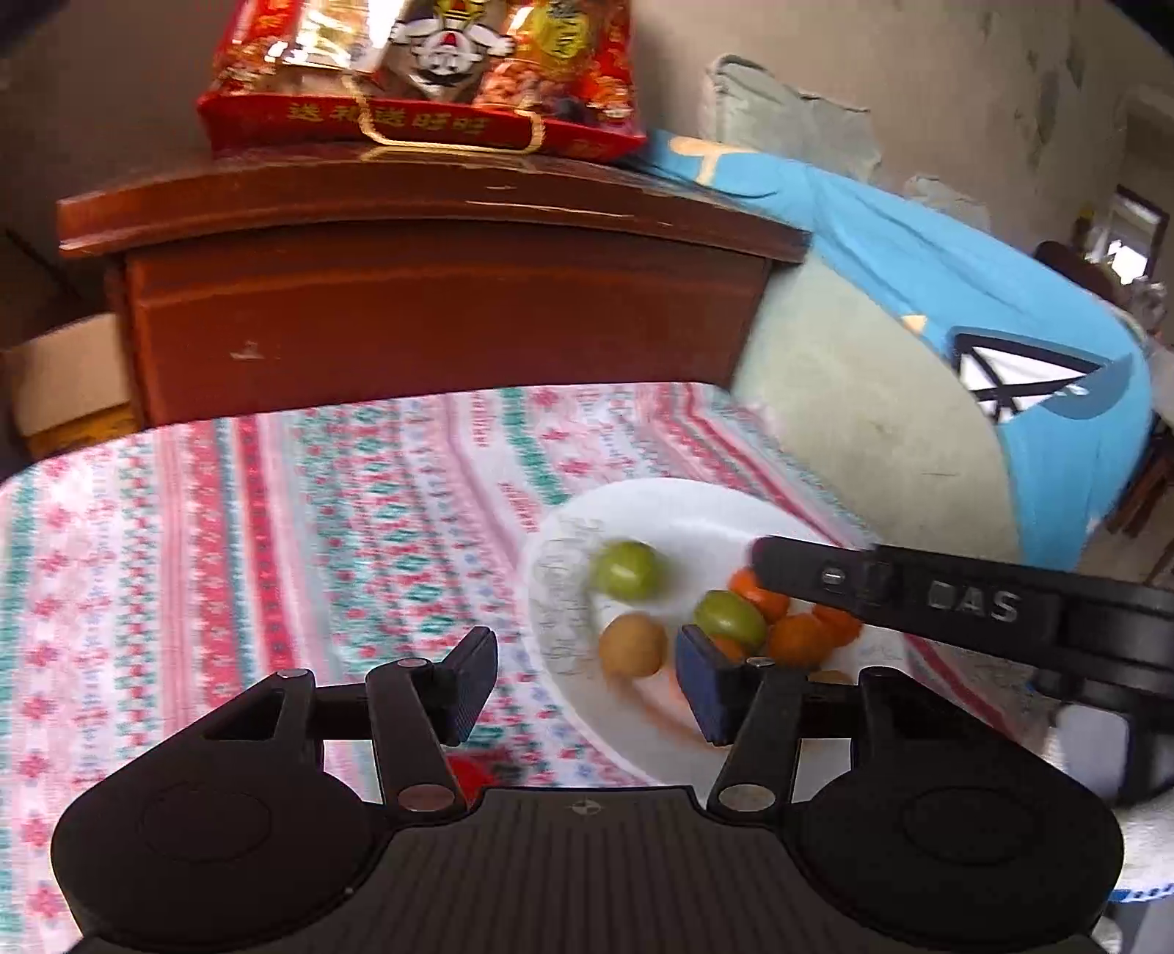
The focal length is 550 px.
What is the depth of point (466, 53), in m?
0.324
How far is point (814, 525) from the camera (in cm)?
34.0
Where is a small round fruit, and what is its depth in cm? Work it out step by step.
Location: (633, 643)
Opposite edges: (632, 612), (632, 677)
Span in the image = 677 − 612 = 65 px
Real span ≈ 2.7 cm
Distance from the camera = focal length × real span / span in the image = 550 × 2.7 / 65 = 22.8 cm
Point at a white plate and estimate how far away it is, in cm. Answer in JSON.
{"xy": [703, 528], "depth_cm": 31.2}
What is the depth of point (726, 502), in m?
0.325
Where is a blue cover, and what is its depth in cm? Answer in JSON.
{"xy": [988, 299], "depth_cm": 27.2}
